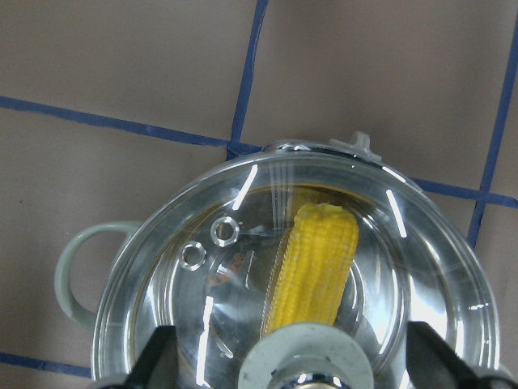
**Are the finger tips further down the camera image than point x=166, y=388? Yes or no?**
No.

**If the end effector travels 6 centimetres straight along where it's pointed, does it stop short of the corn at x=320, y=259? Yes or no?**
yes

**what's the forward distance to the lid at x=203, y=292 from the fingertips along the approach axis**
The lid at x=203, y=292: 5.4 inches.

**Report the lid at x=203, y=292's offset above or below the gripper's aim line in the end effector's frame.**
It's 1.4 inches down in the gripper's frame.

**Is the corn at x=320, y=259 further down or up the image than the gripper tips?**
In the image, the corn at x=320, y=259 appears further up.

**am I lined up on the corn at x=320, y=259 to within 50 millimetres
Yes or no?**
yes

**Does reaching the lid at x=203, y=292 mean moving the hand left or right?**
Left!

